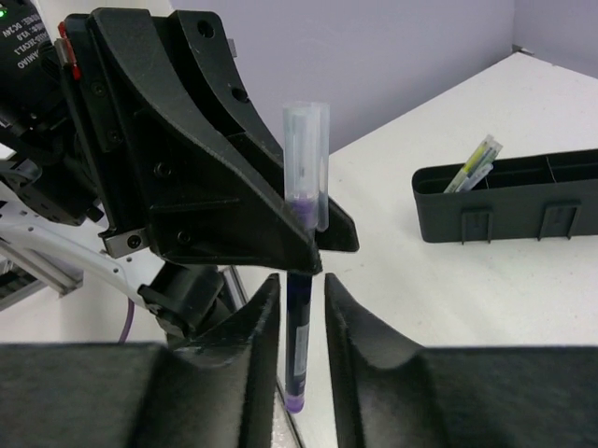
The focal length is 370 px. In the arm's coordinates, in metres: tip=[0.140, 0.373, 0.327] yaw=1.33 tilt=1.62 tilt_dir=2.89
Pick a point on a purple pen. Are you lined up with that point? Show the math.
Purple pen: at (299, 350)
Where the gripper would land if lowered straight down: (302, 273)
Offset right in the image ≈ -0.007 m
Offset up in the image ≈ -0.024 m
Image right, in the arm's axes = (cos(yaw), sin(yaw)) = (cos(1.33), sin(1.33)) = (0.238, 0.971)
Image up, in the arm's axes = (-sin(yaw), cos(yaw)) = (-0.971, 0.238)
Move = offset right × image right + offset up × image up = -0.007 × (0.238, 0.971) + (-0.024) × (-0.971, 0.238) = (0.022, -0.013) m
Goal = tip + move = (0.140, 0.373) + (0.022, -0.013) = (0.162, 0.360) m
Distance to move = √(0.022² + (-0.013)²) = 0.026 m
Lined up (within 0.02 m)? 0.026 ≥ 0.02, so no
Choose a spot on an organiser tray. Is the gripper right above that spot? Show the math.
Organiser tray: at (523, 213)
Where the gripper would land if lowered straight down: (302, 273)
Offset right in the image ≈ 0.194 m
Offset up in the image ≈ 0.227 m
Image right, in the arm's axes = (cos(yaw), sin(yaw)) = (cos(1.33), sin(1.33)) = (0.238, 0.971)
Image up, in the arm's axes = (-sin(yaw), cos(yaw)) = (-0.971, 0.238)
Move = offset right × image right + offset up × image up = 0.194 × (0.238, 0.971) + 0.227 × (-0.971, 0.238) = (-0.174, 0.242) m
Goal = tip + move = (0.140, 0.373) + (-0.174, 0.242) = (-0.034, 0.615) m
Distance to move = √((-0.174)² + 0.242²) = 0.298 m
Lined up (within 0.02 m)? 0.298 ≥ 0.02, so no
